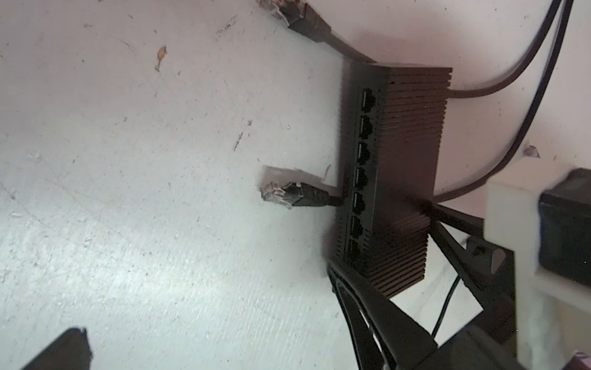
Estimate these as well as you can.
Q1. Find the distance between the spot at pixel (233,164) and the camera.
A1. about 19.9 cm

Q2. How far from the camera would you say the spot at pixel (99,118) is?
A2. about 15.3 cm

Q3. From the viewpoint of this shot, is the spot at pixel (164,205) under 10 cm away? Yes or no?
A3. no

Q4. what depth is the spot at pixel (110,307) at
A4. about 18.0 cm

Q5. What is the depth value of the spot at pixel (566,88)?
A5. about 43.3 cm

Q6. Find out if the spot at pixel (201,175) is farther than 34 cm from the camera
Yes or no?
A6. no

